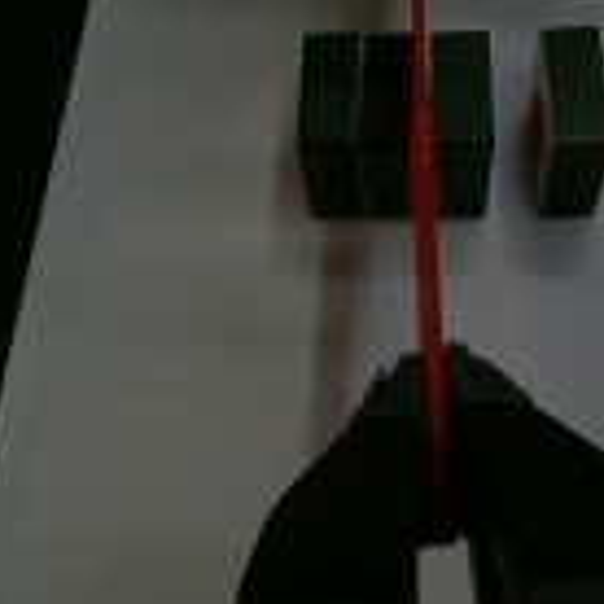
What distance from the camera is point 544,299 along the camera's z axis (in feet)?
0.784

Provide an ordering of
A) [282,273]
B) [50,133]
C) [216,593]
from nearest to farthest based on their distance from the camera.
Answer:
1. [216,593]
2. [282,273]
3. [50,133]

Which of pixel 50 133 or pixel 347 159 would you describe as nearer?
pixel 347 159

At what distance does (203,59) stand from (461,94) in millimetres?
128

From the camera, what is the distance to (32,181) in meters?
0.300

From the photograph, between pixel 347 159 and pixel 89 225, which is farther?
pixel 89 225

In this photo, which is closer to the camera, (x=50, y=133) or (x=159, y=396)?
(x=159, y=396)

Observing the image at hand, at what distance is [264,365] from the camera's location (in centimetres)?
25.1

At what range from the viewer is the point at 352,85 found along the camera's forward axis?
9.32 inches

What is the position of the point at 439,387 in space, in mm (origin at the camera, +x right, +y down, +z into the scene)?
(24, 11, 117)

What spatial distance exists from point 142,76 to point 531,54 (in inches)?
6.57

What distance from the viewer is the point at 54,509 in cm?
24.6

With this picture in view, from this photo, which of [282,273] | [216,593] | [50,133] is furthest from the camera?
[50,133]

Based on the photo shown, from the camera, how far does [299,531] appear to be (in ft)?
0.272

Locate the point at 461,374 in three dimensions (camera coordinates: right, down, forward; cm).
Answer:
(2.8, 0.9, 11.8)

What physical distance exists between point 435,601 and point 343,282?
0.303 feet

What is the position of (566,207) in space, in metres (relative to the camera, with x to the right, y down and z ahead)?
(0.097, -0.026, 0.243)

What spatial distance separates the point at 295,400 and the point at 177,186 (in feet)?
0.286

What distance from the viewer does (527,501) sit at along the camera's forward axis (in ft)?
0.273

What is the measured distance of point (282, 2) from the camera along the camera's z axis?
1.024 feet

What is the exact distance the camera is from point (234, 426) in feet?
0.804

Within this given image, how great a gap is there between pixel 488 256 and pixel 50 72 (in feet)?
0.666

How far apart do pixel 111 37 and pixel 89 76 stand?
0.059 ft
